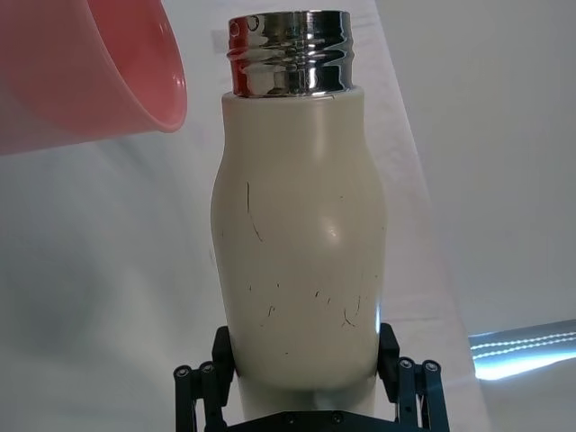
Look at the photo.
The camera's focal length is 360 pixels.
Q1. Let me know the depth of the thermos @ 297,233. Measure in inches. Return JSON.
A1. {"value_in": 4.4}

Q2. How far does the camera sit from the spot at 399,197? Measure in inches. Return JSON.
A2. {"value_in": 23.3}

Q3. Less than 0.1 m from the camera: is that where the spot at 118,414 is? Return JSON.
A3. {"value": false}

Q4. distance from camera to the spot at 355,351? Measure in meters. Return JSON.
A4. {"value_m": 0.142}

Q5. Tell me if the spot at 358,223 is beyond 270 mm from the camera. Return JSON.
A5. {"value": false}

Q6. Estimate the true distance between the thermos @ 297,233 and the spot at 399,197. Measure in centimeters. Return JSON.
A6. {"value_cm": 51.3}

